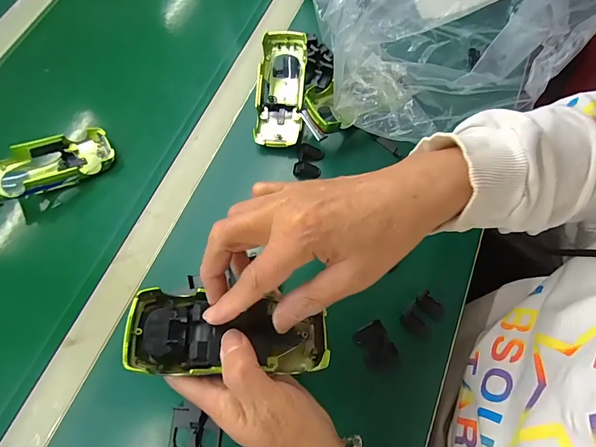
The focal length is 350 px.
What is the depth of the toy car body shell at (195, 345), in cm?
24.1
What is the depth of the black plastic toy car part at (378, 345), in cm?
32.0
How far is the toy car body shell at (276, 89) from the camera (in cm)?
41.3
